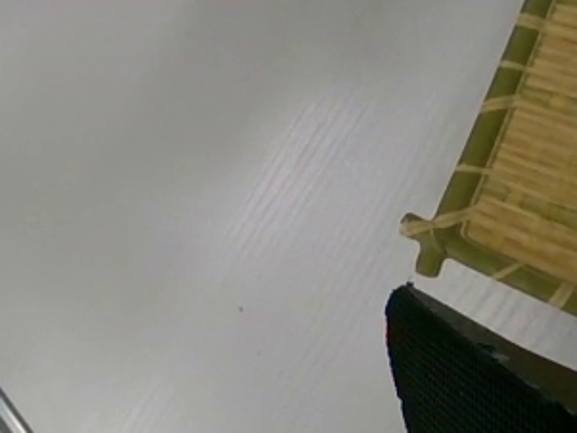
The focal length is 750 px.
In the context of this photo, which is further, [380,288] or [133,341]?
[133,341]

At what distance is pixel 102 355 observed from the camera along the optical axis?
39.5 cm

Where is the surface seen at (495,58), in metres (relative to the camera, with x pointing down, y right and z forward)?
(-0.058, 0.074, 0.284)

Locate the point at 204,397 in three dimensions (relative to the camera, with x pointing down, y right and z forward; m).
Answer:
(0.086, -0.041, 0.359)

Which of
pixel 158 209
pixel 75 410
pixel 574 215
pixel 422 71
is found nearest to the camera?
pixel 574 215

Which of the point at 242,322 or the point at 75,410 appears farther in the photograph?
the point at 75,410

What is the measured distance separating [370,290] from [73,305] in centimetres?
17.8

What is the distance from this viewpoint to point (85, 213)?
39.8 cm

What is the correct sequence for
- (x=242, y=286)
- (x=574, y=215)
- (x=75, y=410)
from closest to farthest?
(x=574, y=215) → (x=242, y=286) → (x=75, y=410)

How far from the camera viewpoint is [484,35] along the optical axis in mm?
286

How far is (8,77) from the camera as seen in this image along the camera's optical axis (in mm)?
430

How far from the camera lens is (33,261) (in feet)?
1.387

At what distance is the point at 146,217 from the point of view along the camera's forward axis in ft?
1.233

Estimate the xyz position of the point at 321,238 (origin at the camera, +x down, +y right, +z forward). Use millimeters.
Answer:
(9, 13, 324)

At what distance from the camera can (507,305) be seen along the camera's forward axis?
286mm

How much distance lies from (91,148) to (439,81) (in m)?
0.192

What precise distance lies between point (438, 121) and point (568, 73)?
50 mm

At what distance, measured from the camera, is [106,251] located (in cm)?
39.1

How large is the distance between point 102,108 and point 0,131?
89 millimetres

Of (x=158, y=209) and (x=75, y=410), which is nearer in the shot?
(x=158, y=209)

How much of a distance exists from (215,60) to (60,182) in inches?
4.85

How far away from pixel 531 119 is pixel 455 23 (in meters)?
0.050

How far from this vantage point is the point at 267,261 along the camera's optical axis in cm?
33.9
